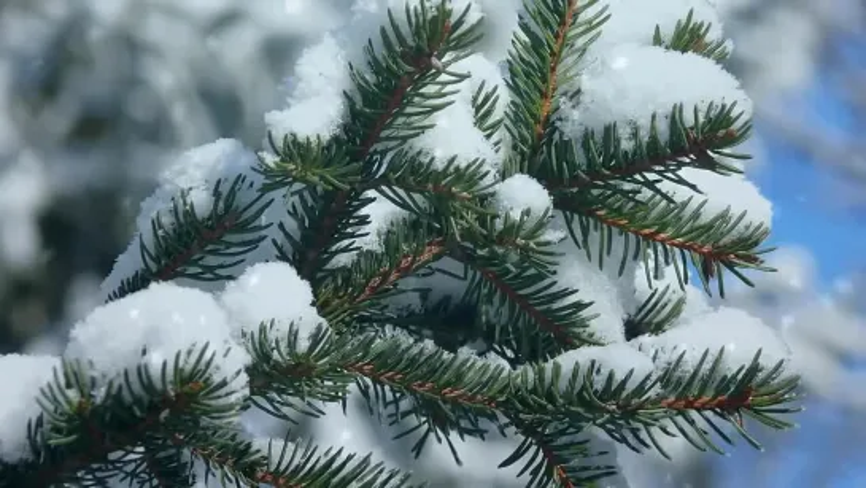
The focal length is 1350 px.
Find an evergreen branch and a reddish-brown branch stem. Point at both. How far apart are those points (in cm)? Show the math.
Evergreen branch: pixel (534, 390), depth ≈ 52.5 cm
Reddish-brown branch stem: pixel (364, 150), depth ≈ 53.8 cm
Gap in the image plane ≈ 11.5 cm
Depth gap = 53.8 − 52.5 = 1.3 cm
Total distance = √(gap in the image plane² + depth gap²) = √(11.5² + 1.3²) = 11.6 cm
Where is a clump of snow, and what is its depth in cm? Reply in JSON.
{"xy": [647, 91], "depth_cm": 54.8}
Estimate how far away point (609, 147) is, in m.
0.543
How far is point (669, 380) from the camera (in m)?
0.511
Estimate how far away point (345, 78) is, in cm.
55.5
